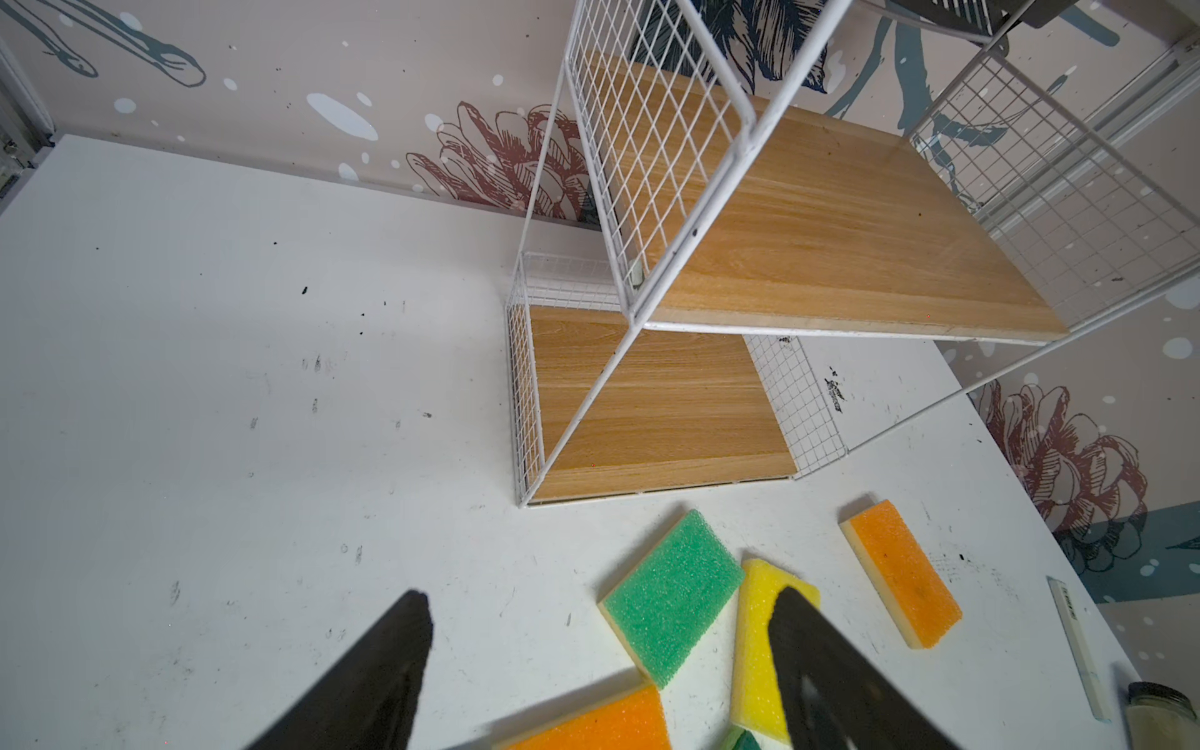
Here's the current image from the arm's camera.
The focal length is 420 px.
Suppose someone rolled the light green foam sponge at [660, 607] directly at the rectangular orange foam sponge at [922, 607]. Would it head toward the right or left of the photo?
right
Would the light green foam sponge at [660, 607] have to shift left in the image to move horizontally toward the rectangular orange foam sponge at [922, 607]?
no
